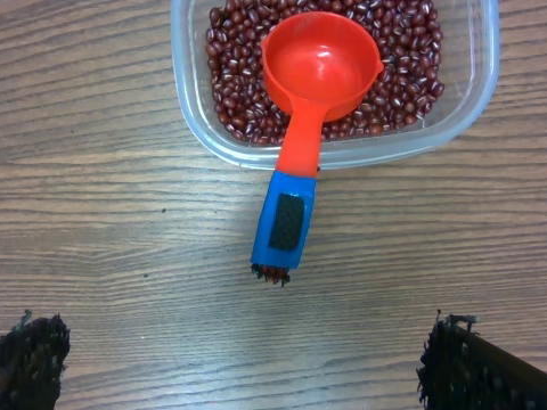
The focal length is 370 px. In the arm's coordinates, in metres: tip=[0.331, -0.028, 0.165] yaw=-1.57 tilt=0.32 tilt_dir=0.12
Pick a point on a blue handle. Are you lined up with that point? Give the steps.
Blue handle: at (296, 187)
Going straight down, the gripper lands at: (257, 261)
Gap right in the picture ≈ 0.018 m
Gap up in the picture ≈ 0.033 m
Picture right, in the arm's axes = (cos(yaw), sin(yaw)) = (cos(-1.57), sin(-1.57)) = (0.001, -1.000)
Picture up, in the arm's axes = (-sin(yaw), cos(yaw)) = (1.000, 0.001)
Move = gap right × picture right + gap up × picture up = 0.018 × (0.001, -1.000) + 0.033 × (1.000, 0.001) = (0.033, -0.018) m
New position = tip + move = (0.331, -0.028) + (0.033, -0.018) = (0.364, -0.046) m
Distance to move = √(0.033² + (-0.018)²) = 0.038 m
Lined up (within 0.02 m)? 0.038 ≥ 0.02, so no
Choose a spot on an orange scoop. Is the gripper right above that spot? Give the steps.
Orange scoop: at (323, 63)
Going straight down, the gripper lands at: (257, 261)
Gap right in the picture ≈ 0.038 m
Gap up in the picture ≈ 0.106 m
Picture right, in the arm's axes = (cos(yaw), sin(yaw)) = (cos(-1.57), sin(-1.57)) = (0.001, -1.000)
Picture up, in the arm's axes = (-sin(yaw), cos(yaw)) = (1.000, 0.001)
Move = gap right × picture right + gap up × picture up = 0.038 × (0.001, -1.000) + 0.106 × (1.000, 0.001) = (0.106, -0.038) m
New position = tip + move = (0.331, -0.028) + (0.106, -0.038) = (0.437, -0.066) m
Distance to move = √(0.106² + (-0.038)²) = 0.113 m
Lined up (within 0.02 m)? 0.113 ≥ 0.02, so no
